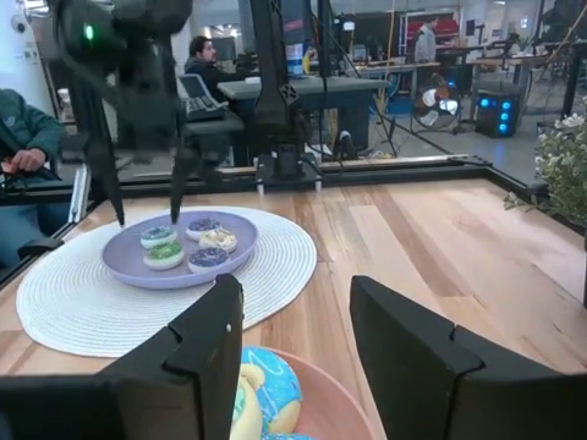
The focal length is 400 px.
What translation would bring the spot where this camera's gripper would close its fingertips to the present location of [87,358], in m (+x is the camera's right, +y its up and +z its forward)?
(-0.182, -0.103, 0.224)

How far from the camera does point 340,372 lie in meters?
0.318

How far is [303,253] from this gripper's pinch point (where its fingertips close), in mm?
390

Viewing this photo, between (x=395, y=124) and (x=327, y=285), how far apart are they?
12.023ft

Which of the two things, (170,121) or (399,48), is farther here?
(399,48)

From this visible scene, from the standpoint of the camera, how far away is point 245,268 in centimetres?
46.9

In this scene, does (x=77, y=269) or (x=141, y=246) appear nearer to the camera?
(x=77, y=269)

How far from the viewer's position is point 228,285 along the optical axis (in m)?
0.098

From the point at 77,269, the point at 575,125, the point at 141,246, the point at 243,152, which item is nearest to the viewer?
the point at 575,125

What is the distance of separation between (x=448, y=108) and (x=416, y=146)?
725mm

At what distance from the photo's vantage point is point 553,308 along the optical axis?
1.275ft

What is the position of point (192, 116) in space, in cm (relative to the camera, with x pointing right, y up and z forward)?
(-29.4, 30.0, 113.8)

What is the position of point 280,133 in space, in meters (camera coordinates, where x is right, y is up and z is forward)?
(-0.025, 0.157, 0.730)

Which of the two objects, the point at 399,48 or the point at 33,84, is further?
the point at 399,48

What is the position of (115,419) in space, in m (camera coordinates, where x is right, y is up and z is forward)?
(-0.016, -0.018, 0.035)

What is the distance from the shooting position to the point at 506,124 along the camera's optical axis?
3.667 meters

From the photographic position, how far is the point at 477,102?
3788mm

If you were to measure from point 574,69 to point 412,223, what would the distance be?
12.438 ft

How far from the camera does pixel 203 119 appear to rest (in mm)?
1135

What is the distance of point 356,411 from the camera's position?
251mm

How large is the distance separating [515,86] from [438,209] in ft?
11.753

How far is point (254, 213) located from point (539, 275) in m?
0.382

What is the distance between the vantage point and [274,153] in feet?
2.456

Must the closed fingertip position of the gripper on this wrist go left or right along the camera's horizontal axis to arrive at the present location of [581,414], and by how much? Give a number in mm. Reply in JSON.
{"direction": "right", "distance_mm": 27}

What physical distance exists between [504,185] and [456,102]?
3480 millimetres

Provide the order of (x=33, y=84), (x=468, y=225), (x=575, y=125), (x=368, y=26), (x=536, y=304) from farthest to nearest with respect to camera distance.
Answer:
(x=368, y=26), (x=33, y=84), (x=468, y=225), (x=536, y=304), (x=575, y=125)

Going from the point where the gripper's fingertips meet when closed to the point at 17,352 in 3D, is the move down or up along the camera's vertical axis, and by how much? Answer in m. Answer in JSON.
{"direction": "down", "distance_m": 0.102}
